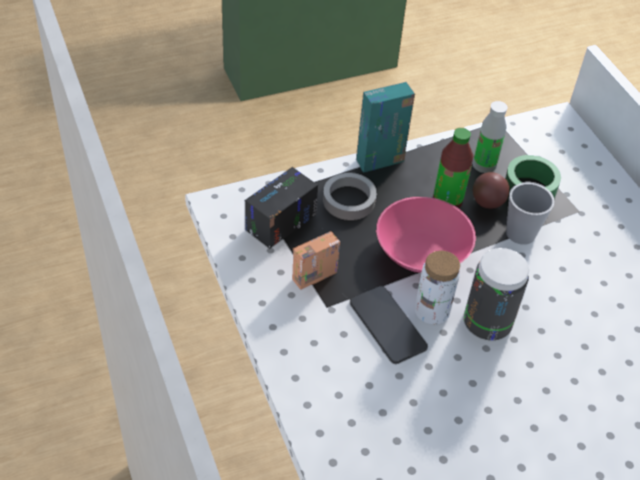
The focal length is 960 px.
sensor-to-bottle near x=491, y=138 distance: 1.79 meters
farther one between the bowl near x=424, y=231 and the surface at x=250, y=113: the surface at x=250, y=113
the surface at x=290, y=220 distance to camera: 1.70 meters
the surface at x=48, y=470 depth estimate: 2.41 meters
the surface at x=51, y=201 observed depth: 3.01 meters
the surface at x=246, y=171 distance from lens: 3.15 meters
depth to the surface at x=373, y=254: 1.71 meters
